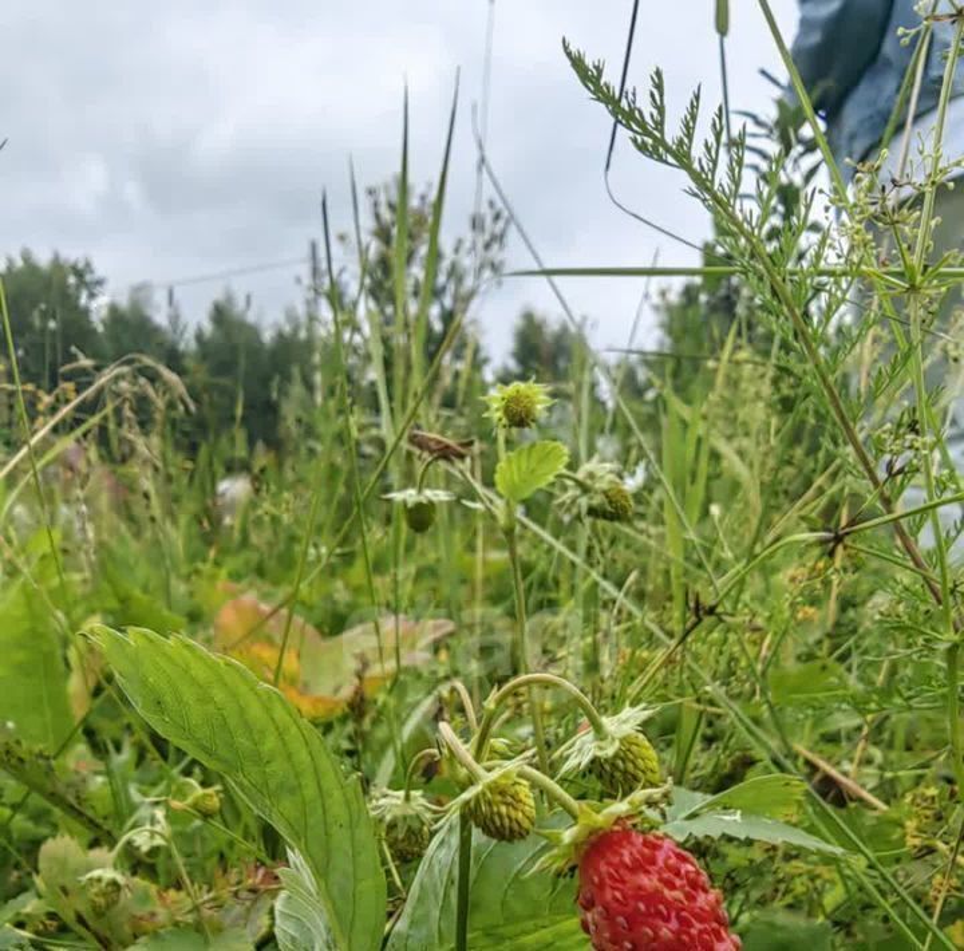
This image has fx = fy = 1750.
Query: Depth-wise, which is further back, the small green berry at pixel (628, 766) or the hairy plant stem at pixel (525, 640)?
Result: hairy plant stem
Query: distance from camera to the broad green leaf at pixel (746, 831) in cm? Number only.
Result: 24.2
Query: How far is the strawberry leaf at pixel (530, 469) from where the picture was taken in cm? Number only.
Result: 28.3
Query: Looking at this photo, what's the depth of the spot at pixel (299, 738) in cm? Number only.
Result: 22.5
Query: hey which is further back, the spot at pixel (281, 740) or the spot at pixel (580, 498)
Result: spot at pixel (580, 498)
